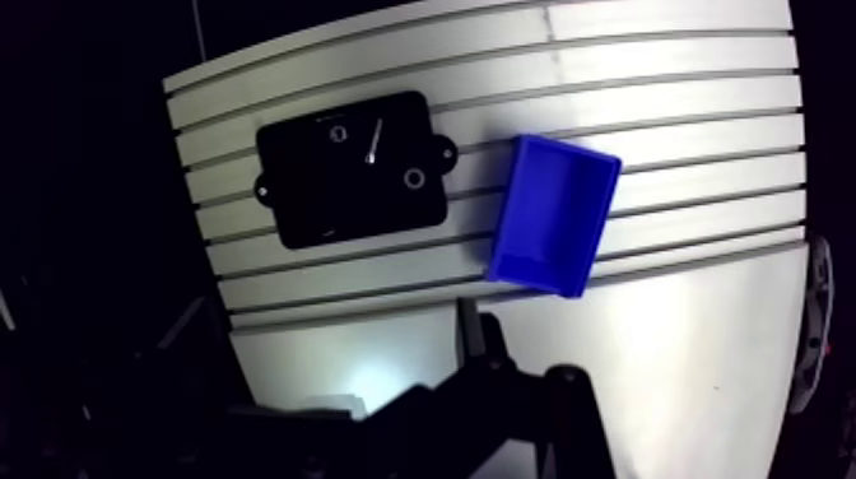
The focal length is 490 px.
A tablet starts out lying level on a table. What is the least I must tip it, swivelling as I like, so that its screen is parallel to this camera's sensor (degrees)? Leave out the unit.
16
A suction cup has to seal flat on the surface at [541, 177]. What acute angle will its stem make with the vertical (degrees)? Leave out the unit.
2
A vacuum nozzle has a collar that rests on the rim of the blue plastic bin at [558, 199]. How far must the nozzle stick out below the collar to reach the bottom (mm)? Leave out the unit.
73
